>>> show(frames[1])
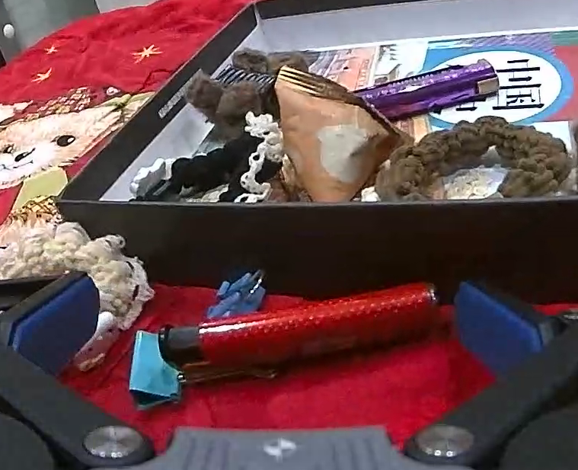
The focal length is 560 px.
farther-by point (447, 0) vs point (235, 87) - 0.045 metres
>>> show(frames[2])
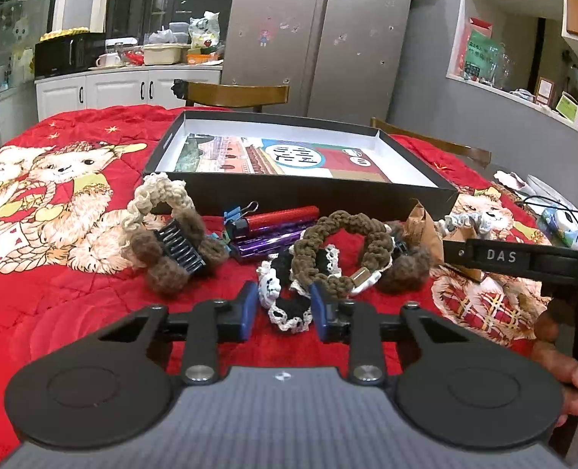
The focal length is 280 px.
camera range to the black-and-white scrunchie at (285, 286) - 0.175 metres
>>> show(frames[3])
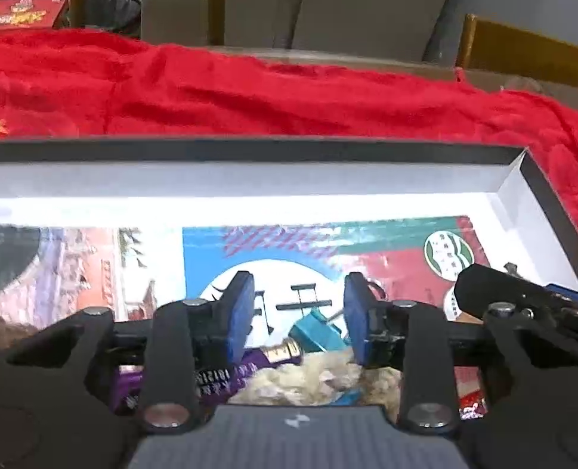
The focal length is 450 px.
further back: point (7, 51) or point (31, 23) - point (31, 23)
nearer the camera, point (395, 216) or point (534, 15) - point (395, 216)
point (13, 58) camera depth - 0.256 metres
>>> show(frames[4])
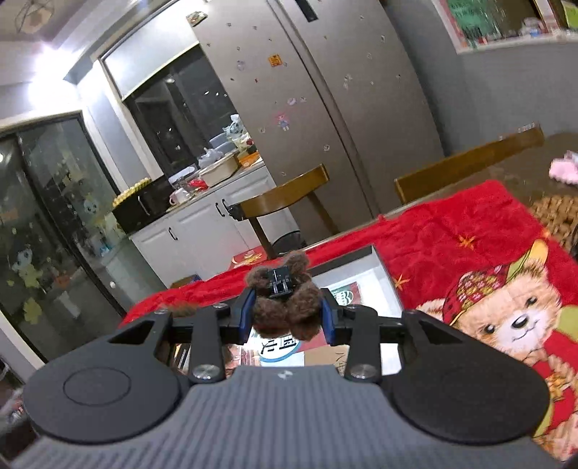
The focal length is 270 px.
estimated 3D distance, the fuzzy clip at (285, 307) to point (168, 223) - 2.012 metres
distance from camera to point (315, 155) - 1.317 metres
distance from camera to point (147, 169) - 2.150 metres
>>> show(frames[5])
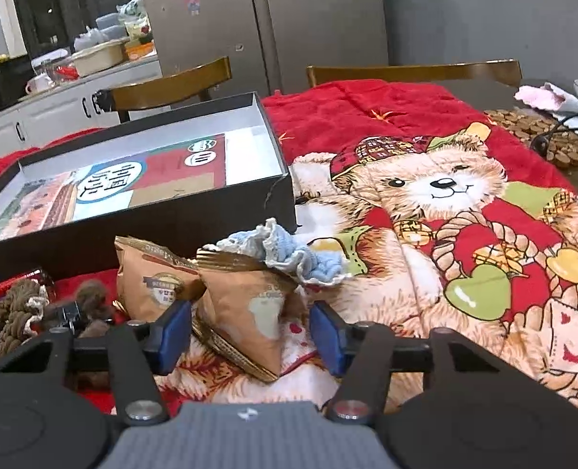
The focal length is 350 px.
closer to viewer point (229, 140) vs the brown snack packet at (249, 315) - the brown snack packet at (249, 315)
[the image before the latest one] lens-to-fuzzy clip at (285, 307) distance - 0.129 metres
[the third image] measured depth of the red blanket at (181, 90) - 0.270 metres
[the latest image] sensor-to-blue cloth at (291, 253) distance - 0.133 metres
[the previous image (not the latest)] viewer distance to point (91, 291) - 1.596 metres
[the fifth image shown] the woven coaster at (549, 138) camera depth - 0.288 metres
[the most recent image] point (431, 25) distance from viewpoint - 1.047 metres
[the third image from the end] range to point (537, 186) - 0.238 metres
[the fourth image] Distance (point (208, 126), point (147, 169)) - 0.680 metres
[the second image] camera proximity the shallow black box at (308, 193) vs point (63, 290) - point (63, 290)
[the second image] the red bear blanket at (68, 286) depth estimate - 0.148 metres
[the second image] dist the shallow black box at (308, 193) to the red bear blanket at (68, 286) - 0.204 metres
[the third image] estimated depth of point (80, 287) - 0.179 metres
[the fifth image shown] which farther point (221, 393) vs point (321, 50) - point (321, 50)
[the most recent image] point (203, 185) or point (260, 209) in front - point (260, 209)
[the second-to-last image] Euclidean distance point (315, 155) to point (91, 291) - 1.831 metres
